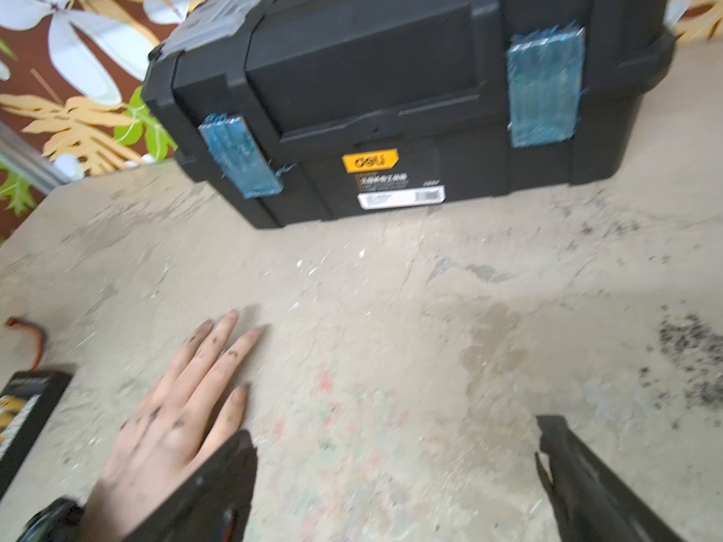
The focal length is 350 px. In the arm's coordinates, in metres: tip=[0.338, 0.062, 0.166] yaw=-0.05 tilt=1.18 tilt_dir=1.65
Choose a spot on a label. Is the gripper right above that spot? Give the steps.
Label: at (412, 197)
Where the gripper would land: (473, 512)
Offset right in the image ≈ -0.027 m
Offset up in the image ≈ 0.240 m
Image right, in the arm's axes = (cos(yaw), sin(yaw)) = (cos(-0.05), sin(-0.05)) = (0.999, -0.050)
Image up, in the arm's axes = (-sin(yaw), cos(yaw)) = (0.050, 0.999)
Move = offset right · image right + offset up · image up = -0.027 · (0.999, -0.050) + 0.240 · (0.050, 0.999) = (-0.015, 0.241) m
Target = tip + move = (0.338, 0.062) + (-0.015, 0.241) = (0.323, 0.303) m
Length of the move = √((-0.015)² + 0.241²) = 0.241 m
Lined up (within 0.02 m)? 0.241 ≥ 0.02, so no
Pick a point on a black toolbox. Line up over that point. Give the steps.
Black toolbox: at (357, 73)
Where the gripper would land: (473, 512)
Offset right in the image ≈ -0.036 m
Offset up in the image ≈ 0.234 m
Image right, in the arm's axes = (cos(yaw), sin(yaw)) = (cos(-0.05), sin(-0.05)) = (0.999, -0.050)
Image up, in the arm's axes = (-sin(yaw), cos(yaw)) = (0.050, 0.999)
Move = offset right · image right + offset up · image up = -0.036 · (0.999, -0.050) + 0.234 · (0.050, 0.999) = (-0.024, 0.236) m
Target = tip + move = (0.338, 0.062) + (-0.024, 0.236) = (0.314, 0.298) m
Length of the move = √((-0.024)² + 0.236²) = 0.237 m
Lined up to begin with (within 0.02 m)? 0.237 ≥ 0.02, so no
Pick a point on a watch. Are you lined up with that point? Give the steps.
Watch: at (48, 540)
Where the gripper would land: (473, 512)
Offset right in the image ≈ -0.241 m
Offset up in the image ≈ -0.016 m
Image right, in the arm's axes = (cos(yaw), sin(yaw)) = (cos(-0.05), sin(-0.05)) = (0.999, -0.050)
Image up, in the arm's axes = (-sin(yaw), cos(yaw)) = (0.050, 0.999)
Move = offset right · image right + offset up · image up = -0.241 · (0.999, -0.050) + (-0.016) · (0.050, 0.999) = (-0.242, -0.004) m
Target = tip + move = (0.338, 0.062) + (-0.242, -0.004) = (0.096, 0.058) m
Length of the move = √((-0.242)² + (-0.004)²) = 0.242 m
Lined up (within 0.02 m)? 0.242 ≥ 0.02, so no
